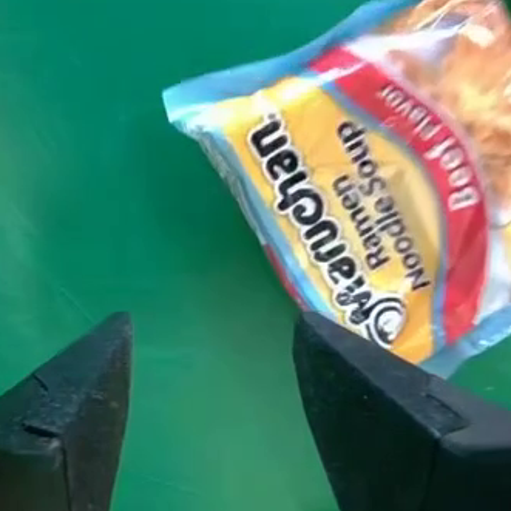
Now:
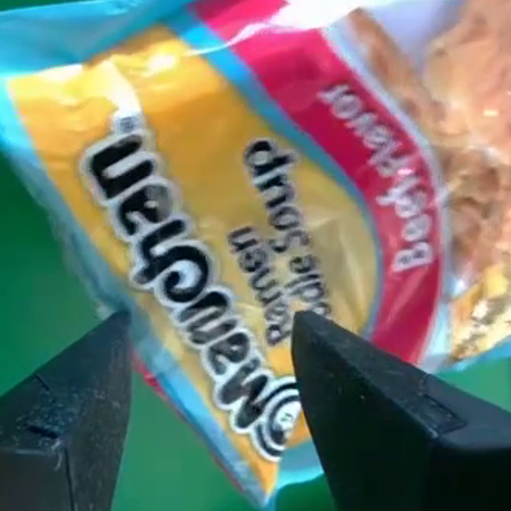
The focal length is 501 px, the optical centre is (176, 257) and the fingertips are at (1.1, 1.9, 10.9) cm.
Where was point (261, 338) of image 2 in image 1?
[363, 262]
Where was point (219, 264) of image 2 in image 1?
[329, 202]
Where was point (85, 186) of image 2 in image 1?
[250, 149]
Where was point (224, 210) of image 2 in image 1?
[329, 166]
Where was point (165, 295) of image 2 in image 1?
[296, 219]
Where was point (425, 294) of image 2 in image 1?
[478, 229]
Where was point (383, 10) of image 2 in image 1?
[407, 48]
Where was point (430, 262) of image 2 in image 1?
[477, 202]
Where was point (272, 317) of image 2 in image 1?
[369, 246]
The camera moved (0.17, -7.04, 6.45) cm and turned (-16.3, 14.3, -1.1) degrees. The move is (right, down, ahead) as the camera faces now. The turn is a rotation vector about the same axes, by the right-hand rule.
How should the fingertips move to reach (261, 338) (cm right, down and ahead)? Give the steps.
Same point in image 1: (363, 262)
Lens distortion: small
Without the rotation = (363, 262) rotated by (16.3, -14.3, 1.1) degrees = (235, 122)
Disparity in y = 122 - 338 = -216 px
Pixels from centre = 122 - 257 = -135 px
Depth = (focal length · move down - pixels from centre · move ahead) / disparity = (501 · (-7.04) - (-135) · 6.45) / (-216) = (-3527.04 - (-870.75)) / (-216) = -2656.29 / (-216) = 12.3 cm
Right of the camera = (x - centre x) · depth / focal length = (261 - 176) · 12.3 / 501 = 2.1 cm
Down from the camera = (y - centre y) · depth / focal length = (338 - 257) · 12.3 / 501 = 2.0 cm
From the fingertips = (right, down, depth) - fingertips = (2.1, 2.0, 12.3) - (1.1, 1.9, 10.9) = (1.0, 0.1, 1.4) cm
Between the fingers? maybe
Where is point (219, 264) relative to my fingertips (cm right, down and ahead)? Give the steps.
Same point in image 1: (329, 202)
Lens distortion: small
Without the rotation = (329, 202) rotated by (16.3, -14.3, 1.1) degrees = (207, 56)
Disparity in y = 56 - 264 = -208 px
Pixels from centre = 56 - 257 = -201 px
Depth = (focal length · move down - pixels from centre · move ahead) / disparity = (501 · (-7.04) - (-201) · 6.45) / (-208) = (-3527.04 - (-1296.45)) / (-208) = -2230.59 / (-208) = 10.7 cm
Right of the camera = (x - centre x) · depth / focal length = (219 - 176) · 10.7 / 501 = 0.9 cm
Down from the camera = (y - centre y) · depth / focal length = (264 - 257) · 10.7 / 501 = 0.1 cm
From the fingertips = (right, down, depth) - fingertips = (0.9, 0.1, 10.7) - (1.1, 1.9, 10.9) = (-0.2, -1.8, -0.2) cm
Between the fingers? maybe
